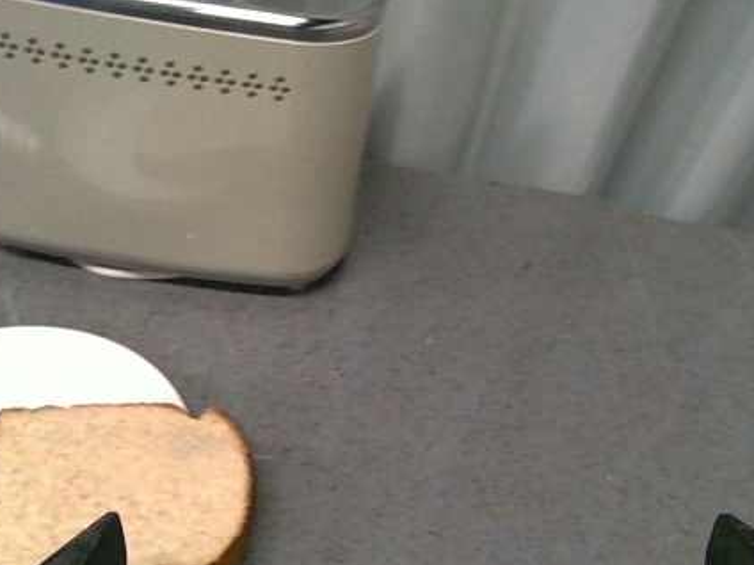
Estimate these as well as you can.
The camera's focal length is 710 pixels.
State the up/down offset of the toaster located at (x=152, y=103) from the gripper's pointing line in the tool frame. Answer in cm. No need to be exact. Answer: Jog 1 centimeter up.
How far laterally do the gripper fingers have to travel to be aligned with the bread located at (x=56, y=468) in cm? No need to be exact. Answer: That's 14 centimeters left.
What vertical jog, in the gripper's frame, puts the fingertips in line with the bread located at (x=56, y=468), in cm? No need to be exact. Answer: You'd move 14 centimeters down.
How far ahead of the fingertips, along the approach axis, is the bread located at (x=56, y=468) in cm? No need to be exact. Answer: 19 centimeters forward.
